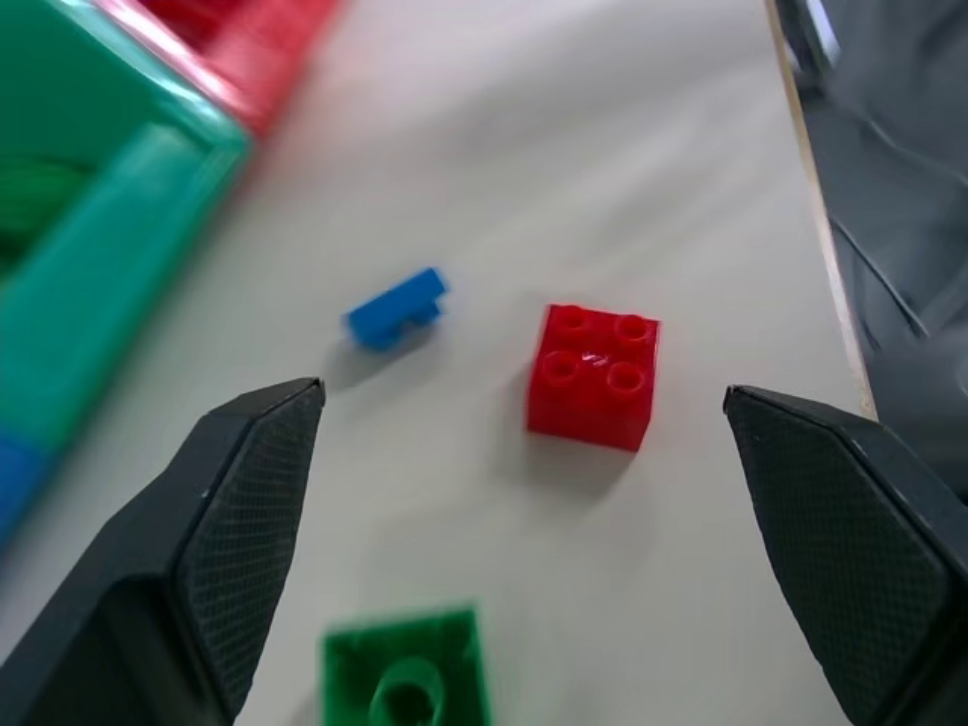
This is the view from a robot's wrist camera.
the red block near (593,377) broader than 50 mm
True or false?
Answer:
false
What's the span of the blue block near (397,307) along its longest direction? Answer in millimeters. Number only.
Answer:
33
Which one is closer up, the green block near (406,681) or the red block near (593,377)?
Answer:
green block
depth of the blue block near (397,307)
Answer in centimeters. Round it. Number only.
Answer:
18
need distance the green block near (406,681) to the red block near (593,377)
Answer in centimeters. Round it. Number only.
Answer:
8
